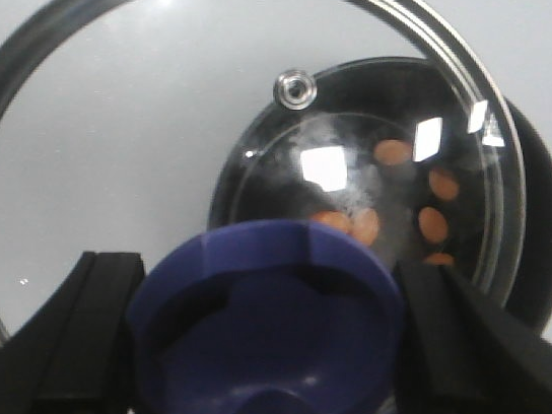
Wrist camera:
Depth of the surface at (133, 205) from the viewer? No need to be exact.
31 centimeters
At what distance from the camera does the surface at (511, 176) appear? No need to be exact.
16 centimeters
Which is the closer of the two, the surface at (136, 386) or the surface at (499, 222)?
the surface at (136, 386)
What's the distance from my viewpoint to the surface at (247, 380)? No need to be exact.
10 centimeters
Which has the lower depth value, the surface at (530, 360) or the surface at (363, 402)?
the surface at (530, 360)
